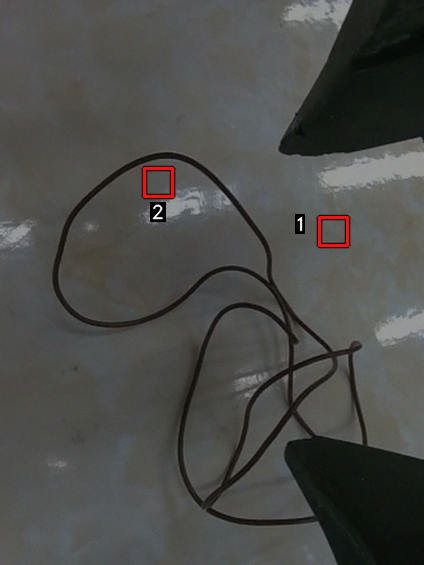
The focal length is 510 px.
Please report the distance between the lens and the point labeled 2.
around 20 centimeters

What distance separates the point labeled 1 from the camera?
around 22 centimeters

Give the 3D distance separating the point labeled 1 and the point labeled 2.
around 8 centimeters

